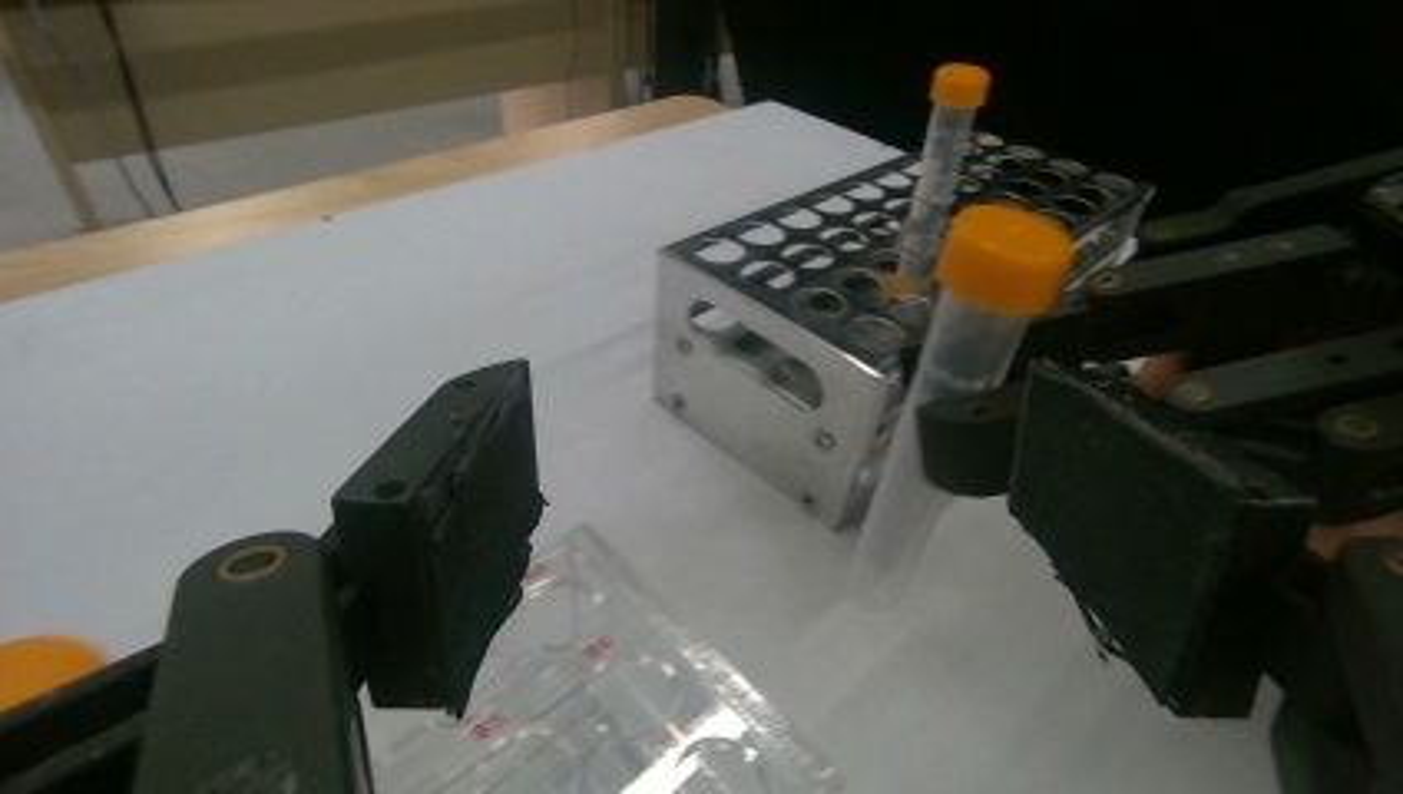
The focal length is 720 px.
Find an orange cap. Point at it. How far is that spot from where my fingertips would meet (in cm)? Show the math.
Where the fingertips would meet: at (766, 437), depth ≈ 11.2 cm
Orange cap: at (1007, 256), depth ≈ 11.7 cm
Ahead = object depth − fingertip depth = 11.7 − 11.2 = 0.5 cm
Right of the fingertips ≈ 4.0 cm
Down from the fingertips ≈ -2.9 cm
Straight-line distance = √(ahead² + right² + down²) = √(0.5² + 4.0² + (-2.9)²) = 5.0 cm
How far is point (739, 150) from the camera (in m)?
0.543
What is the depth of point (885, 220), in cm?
30.1
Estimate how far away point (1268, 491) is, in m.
0.061
